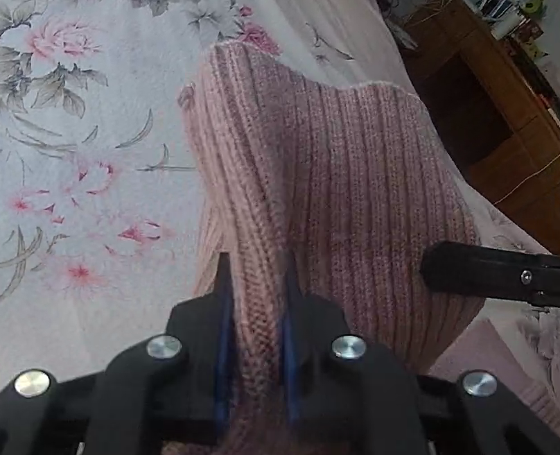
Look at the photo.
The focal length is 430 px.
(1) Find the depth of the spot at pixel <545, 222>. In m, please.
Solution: Depth: 1.650 meters.
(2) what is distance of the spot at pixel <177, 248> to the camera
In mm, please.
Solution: 353 millimeters from the camera.
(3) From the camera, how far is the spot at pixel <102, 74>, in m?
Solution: 0.434 meters from the camera.
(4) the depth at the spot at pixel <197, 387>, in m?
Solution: Maybe 0.073 meters.
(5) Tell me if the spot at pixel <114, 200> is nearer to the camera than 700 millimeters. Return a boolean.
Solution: true
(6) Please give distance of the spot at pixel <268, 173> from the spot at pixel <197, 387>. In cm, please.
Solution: Roughly 5.5 centimeters.
